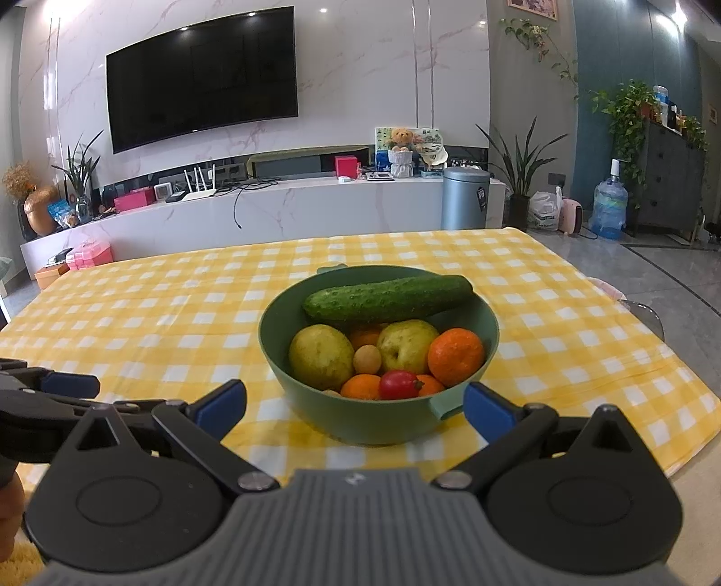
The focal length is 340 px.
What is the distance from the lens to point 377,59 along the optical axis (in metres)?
1.608

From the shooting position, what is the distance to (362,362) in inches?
11.18

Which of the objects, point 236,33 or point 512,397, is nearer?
point 512,397

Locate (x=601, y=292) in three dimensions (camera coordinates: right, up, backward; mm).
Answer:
(411, 18, -459)

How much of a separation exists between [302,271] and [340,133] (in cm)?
160.2

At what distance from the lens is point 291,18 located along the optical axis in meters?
1.354

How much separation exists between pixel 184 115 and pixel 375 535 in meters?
2.155

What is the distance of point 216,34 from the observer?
4.397 ft

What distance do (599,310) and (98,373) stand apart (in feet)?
2.298

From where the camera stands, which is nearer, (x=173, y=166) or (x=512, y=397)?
(x=512, y=397)

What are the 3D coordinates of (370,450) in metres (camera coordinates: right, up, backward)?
(0.011, -0.117, -0.252)

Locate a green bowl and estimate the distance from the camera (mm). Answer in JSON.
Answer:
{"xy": [374, 419], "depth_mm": 210}

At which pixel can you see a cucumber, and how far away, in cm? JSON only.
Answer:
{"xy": [387, 298], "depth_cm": 30.3}

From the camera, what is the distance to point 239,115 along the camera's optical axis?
5.342ft

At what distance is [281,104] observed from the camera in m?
1.630

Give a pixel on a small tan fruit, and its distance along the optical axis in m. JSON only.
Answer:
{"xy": [367, 358], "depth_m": 0.284}

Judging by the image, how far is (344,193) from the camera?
5.807 feet

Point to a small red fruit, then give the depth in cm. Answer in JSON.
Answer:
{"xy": [399, 385], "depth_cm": 24.3}

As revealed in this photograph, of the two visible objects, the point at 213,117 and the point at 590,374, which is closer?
the point at 590,374

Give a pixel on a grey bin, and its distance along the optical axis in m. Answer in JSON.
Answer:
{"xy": [464, 199], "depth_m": 1.615}

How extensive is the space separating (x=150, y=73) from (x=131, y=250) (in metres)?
1.122

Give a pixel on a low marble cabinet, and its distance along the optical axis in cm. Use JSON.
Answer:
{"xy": [270, 212], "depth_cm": 176.9}

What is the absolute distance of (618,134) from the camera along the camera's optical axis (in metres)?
1.781
